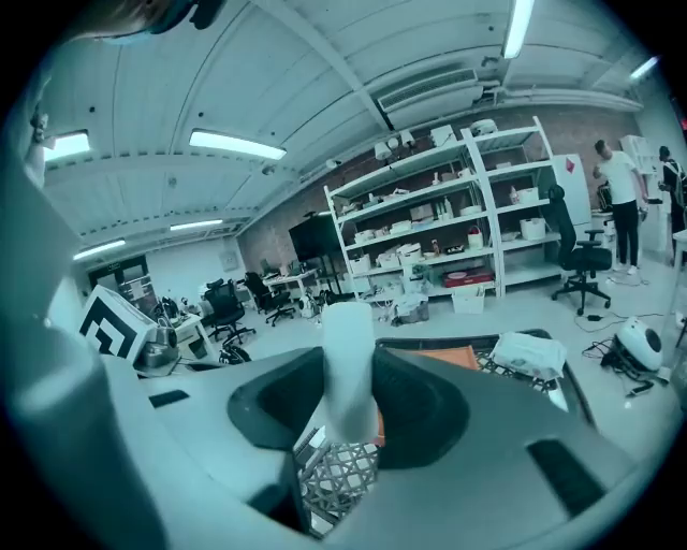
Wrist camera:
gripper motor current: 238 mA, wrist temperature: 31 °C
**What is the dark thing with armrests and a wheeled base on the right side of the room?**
An office chair

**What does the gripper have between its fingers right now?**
A white, rounded, tube-like object

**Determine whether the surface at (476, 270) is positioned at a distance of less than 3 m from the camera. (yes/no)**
Yes.

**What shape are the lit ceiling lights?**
They are long, narrow rectangles.

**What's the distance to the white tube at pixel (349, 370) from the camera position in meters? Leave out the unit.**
0.09

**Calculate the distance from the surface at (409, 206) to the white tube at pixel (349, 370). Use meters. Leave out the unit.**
2.71

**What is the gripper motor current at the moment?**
238 mA

